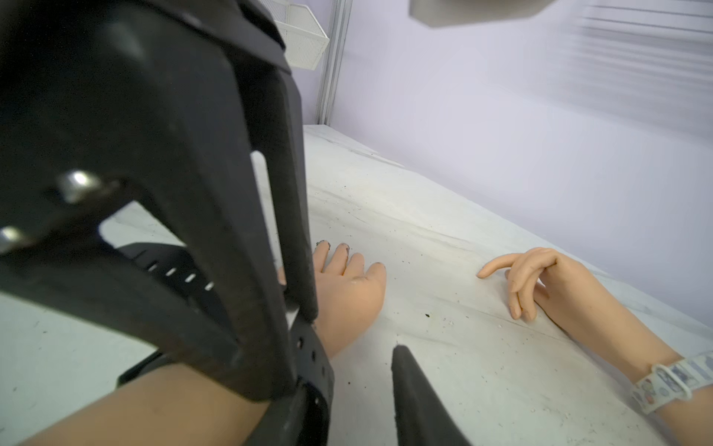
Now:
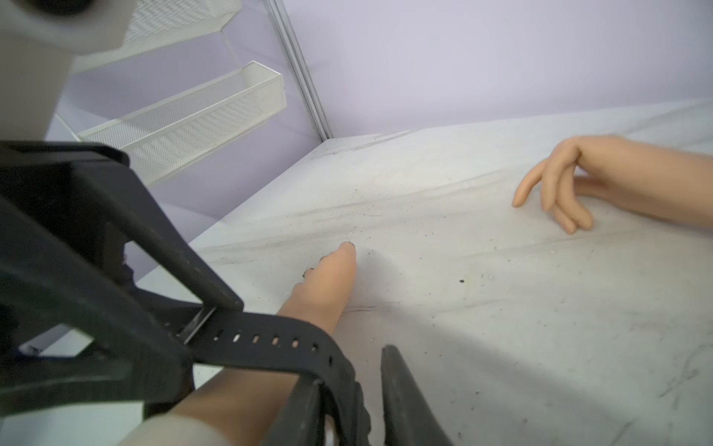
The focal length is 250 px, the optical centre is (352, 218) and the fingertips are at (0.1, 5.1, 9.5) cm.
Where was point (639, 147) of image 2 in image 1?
[595, 282]
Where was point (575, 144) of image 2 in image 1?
[555, 255]
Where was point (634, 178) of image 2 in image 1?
[583, 301]
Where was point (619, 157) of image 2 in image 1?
[580, 281]
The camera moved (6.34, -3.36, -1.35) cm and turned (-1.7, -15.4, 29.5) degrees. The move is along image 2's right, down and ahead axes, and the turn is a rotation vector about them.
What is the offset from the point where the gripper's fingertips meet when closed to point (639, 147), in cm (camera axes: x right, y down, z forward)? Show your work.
In image 1: (595, 282)
Lens distortion: small
Without the rotation = (595, 282) rotated by (1.7, 15.4, -29.5) degrees = (775, 96)
Shift in x = 775 - 639 = 136 px
Pixels from centre = 775 - 352 = 423 px
Depth = (focal length × move right - pixels from centre × move ahead) / shift = (250 × 6.34 - 423 × (-1.35)) / 136 = (1585 - (-571.05)) / 136 = 2156.05 / 136 = 15.9 cm
Right of the camera ≈ 18.3 cm
Down from the camera ≈ -4.2 cm
From the fingertips = (right, down, depth) - fingertips = (18.3, -4.2, 15.9) - (0.1, 5.1, 9.5) = (18.2, -9.3, 6.4) cm
Between the fingers? no
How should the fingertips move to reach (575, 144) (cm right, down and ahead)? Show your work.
In image 1: (555, 255)
Lens distortion: small
Without the rotation = (555, 255) rotated by (1.7, 15.4, -29.5) degrees = (686, 98)
Shift in x = 686 - 575 = 111 px
Pixels from centre = 686 - 352 = 334 px
Depth = (focal length × move right - pixels from centre × move ahead) / shift = (250 × 6.34 - 334 × (-1.35)) / 111 = (1585 - (-450.9)) / 111 = 2035.9 / 111 = 18.3 cm
Right of the camera ≈ 16.4 cm
Down from the camera ≈ -5.0 cm
From the fingertips = (right, down, depth) - fingertips = (16.4, -5.0, 18.3) - (0.1, 5.1, 9.5) = (16.3, -10.1, 8.8) cm
Between the fingers? no
